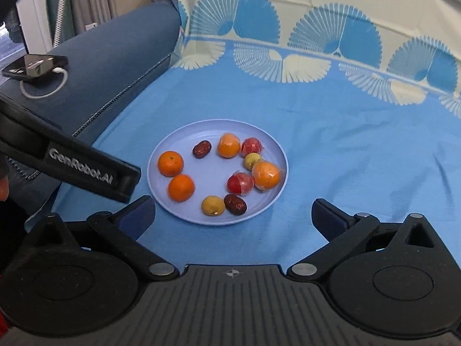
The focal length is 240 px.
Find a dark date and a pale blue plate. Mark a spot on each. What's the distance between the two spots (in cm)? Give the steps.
Dark date: at (200, 150), depth ≈ 36.5 cm
Pale blue plate: at (209, 173), depth ≈ 34.9 cm
Gap in the image plane ≈ 3.5 cm
Depth gap = 36.5 - 34.9 = 1.6 cm
Straight-line distance = √(gap in the image plane² + depth gap²) = √(3.5² + 1.6²) = 3.8 cm
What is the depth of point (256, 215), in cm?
27.6
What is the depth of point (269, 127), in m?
0.43
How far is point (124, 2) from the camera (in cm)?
88.6
